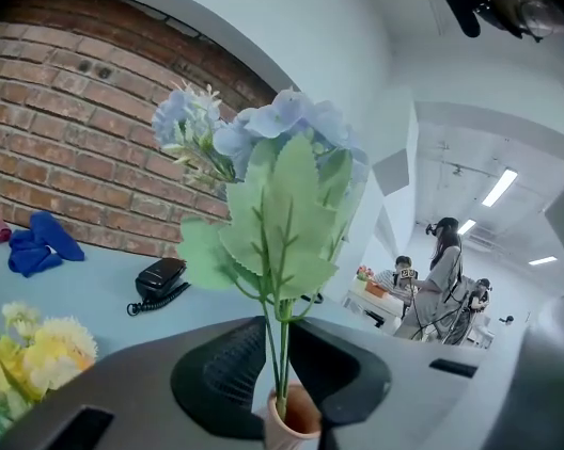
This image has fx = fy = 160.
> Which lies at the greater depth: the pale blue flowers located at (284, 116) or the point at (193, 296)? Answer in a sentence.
For the pale blue flowers located at (284, 116) versus the point at (193, 296), the deeper object is the point at (193, 296).
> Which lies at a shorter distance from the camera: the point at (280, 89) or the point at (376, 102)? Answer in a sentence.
From the camera's viewpoint, the closer of the point at (280, 89) and the point at (376, 102) is the point at (280, 89).
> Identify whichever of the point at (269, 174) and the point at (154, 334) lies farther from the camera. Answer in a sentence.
Of the point at (269, 174) and the point at (154, 334), the more remote from the camera is the point at (154, 334).
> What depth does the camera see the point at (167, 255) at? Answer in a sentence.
The photo places the point at (167, 255) at a depth of 43.1 centimeters.
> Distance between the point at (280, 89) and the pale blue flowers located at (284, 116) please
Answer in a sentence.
Measured point to point, the point at (280, 89) and the pale blue flowers located at (284, 116) are 54.6 centimeters apart.
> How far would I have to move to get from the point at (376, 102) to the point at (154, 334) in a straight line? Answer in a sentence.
The segment joining the point at (376, 102) and the point at (154, 334) has a length of 140.9 centimeters.
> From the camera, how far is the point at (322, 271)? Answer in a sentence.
The point at (322, 271) appears at a camera distance of 9.5 centimeters.
